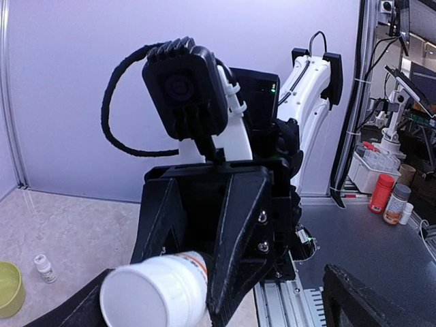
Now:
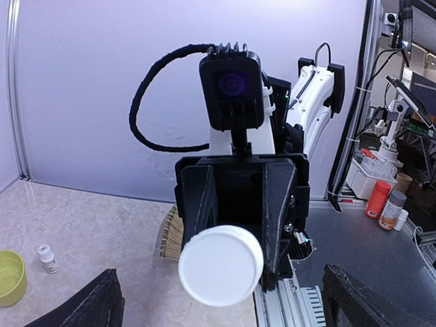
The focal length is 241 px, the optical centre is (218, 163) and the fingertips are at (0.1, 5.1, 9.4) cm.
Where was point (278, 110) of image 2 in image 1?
[266, 106]
